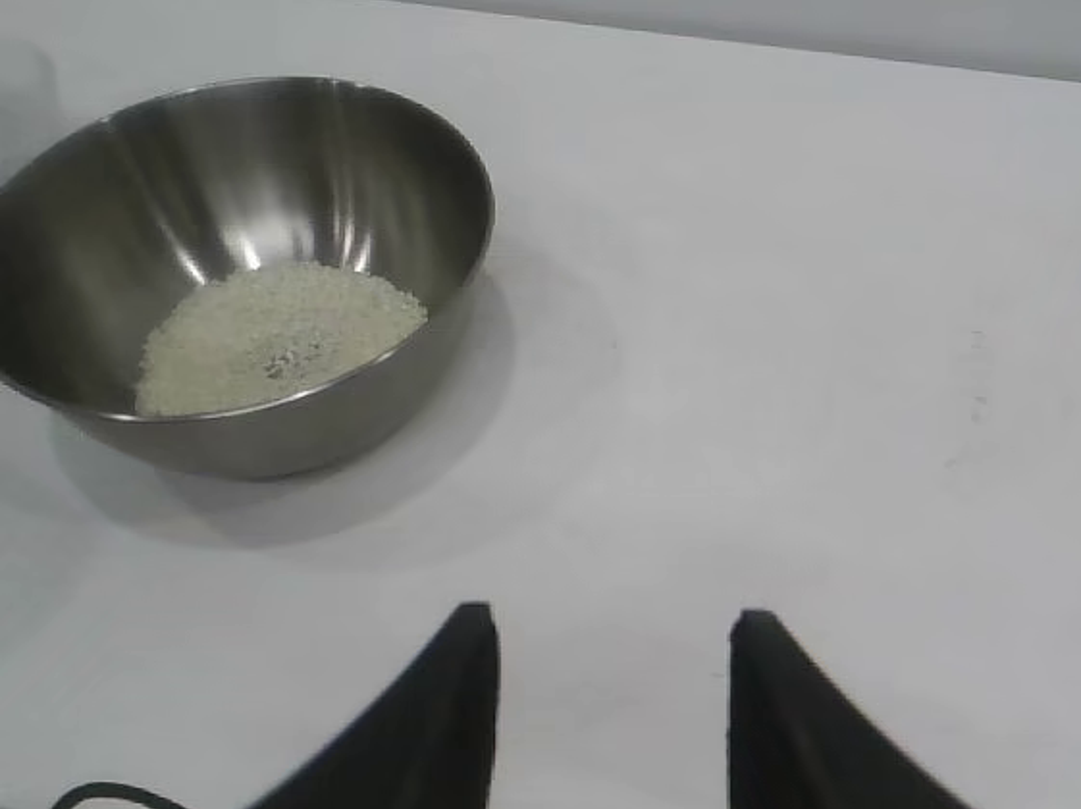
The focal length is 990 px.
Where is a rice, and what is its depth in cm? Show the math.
Location: (266, 334)
Edge pixels: (141, 365), (416, 296)
Apparent size = √((416 − 141)² + (365 − 296)²) = 284 px
Real size ≈ 12.4 cm
Distance from the camera = focal length × real size ÷ apparent size = 990 × 12.4 ÷ 284 = 43.2 cm
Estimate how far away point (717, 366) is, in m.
0.45
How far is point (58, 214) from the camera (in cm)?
43.0
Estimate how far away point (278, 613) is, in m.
0.37
